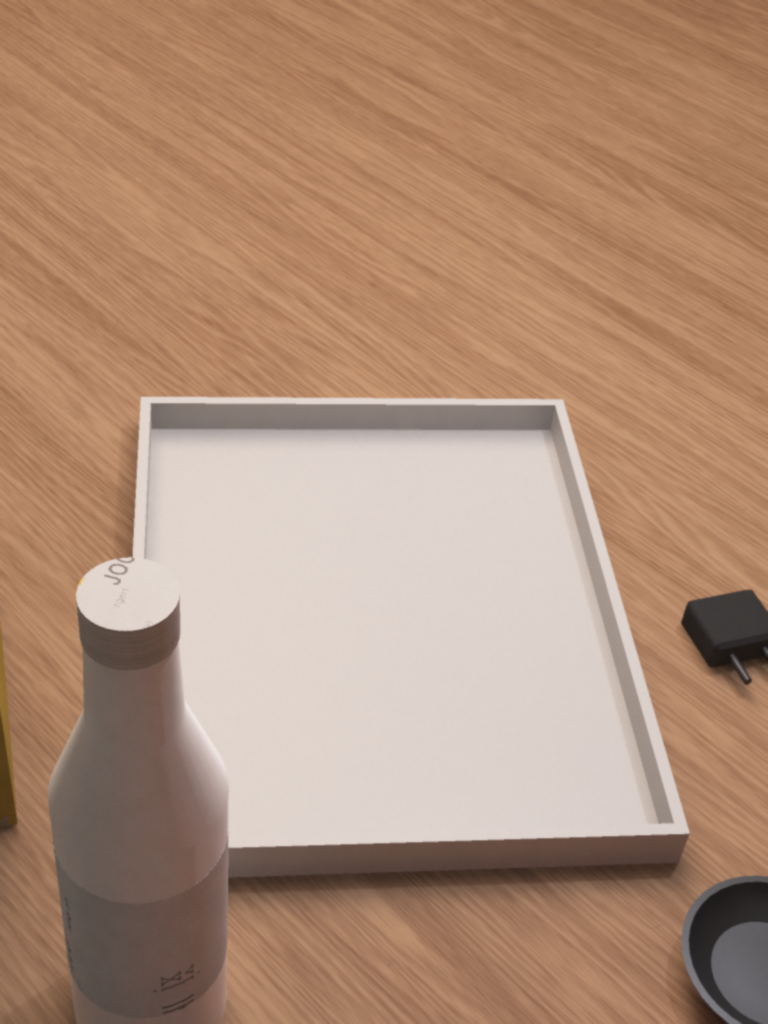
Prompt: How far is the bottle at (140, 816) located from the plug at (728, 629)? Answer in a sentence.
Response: Between the bottle at (140, 816) and the plug at (728, 629), the distance is 373mm.

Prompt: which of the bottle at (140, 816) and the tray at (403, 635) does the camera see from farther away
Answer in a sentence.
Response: Between the tray at (403, 635) and the bottle at (140, 816), the one that lies farther from the camera is the tray.

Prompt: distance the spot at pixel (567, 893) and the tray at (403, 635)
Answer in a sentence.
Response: Taking depth into account, the spot at pixel (567, 893) and the tray at (403, 635) are 161mm apart.

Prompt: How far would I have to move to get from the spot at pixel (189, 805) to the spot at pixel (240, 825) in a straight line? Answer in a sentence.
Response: As the crow flies, the spot at pixel (189, 805) to the spot at pixel (240, 825) is 179mm.

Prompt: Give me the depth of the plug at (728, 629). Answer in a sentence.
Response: The estimated depth of the plug at (728, 629) from the camera is 736mm.

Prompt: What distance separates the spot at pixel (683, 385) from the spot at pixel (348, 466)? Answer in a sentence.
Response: A string stretched from the spot at pixel (683, 385) to the spot at pixel (348, 466) would measure 233mm.

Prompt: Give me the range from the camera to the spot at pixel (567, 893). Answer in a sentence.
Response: The camera is separated from the spot at pixel (567, 893) by 634mm.

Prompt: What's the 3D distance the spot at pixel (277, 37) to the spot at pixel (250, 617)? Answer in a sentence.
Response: The spot at pixel (250, 617) lies at a distance from the spot at pixel (277, 37) of about 684mm.

